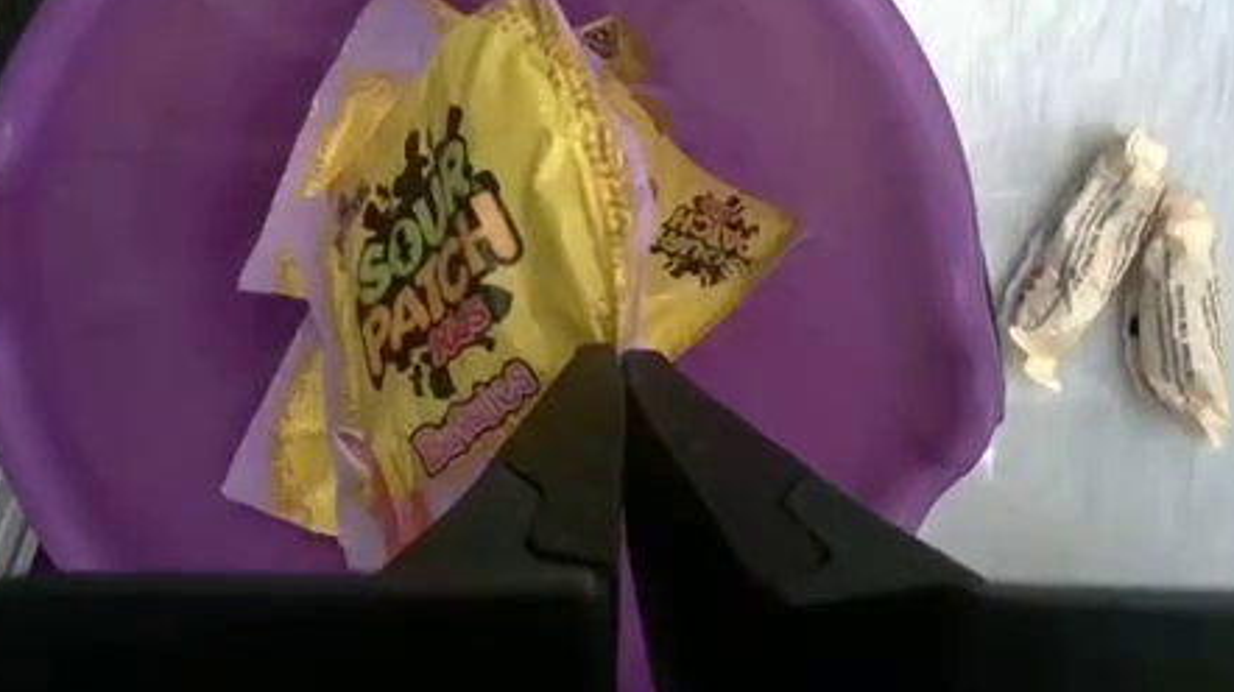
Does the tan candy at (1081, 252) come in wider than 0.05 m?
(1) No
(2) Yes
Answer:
1
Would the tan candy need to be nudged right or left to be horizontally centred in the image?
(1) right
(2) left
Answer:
2
